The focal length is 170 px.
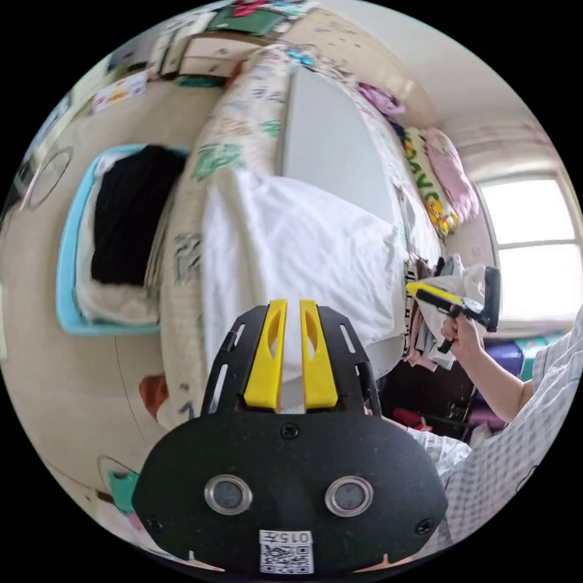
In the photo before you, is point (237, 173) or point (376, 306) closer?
point (237, 173)

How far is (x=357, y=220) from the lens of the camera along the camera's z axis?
0.364 metres

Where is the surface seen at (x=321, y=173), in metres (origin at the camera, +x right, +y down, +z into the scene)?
(0.062, -0.273, 0.315)

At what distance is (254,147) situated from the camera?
0.253m

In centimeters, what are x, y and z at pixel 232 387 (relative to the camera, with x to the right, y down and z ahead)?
(-2.6, 3.8, 6.4)

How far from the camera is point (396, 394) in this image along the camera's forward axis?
111.8 cm

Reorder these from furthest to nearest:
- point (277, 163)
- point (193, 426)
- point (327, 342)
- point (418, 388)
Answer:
point (418, 388) > point (277, 163) > point (327, 342) > point (193, 426)

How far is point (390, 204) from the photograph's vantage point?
499mm

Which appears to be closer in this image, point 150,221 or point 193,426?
point 193,426

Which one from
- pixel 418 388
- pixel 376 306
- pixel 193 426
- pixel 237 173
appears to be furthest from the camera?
pixel 418 388

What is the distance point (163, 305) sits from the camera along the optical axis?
0.660 feet

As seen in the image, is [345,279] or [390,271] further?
[390,271]

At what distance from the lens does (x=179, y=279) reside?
0.200 metres

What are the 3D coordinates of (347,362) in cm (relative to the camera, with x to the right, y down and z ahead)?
(2.5, 3.1, 7.5)

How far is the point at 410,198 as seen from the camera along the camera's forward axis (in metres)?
0.600

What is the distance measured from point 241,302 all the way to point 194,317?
0.068 m

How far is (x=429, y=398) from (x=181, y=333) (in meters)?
1.511

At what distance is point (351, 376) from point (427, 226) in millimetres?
1262

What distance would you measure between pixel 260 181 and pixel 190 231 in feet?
0.473

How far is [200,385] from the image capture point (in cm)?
19.0

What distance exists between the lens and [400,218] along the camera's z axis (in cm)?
56.1

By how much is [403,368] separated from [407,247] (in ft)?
3.504

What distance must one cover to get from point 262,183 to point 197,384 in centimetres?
32.7
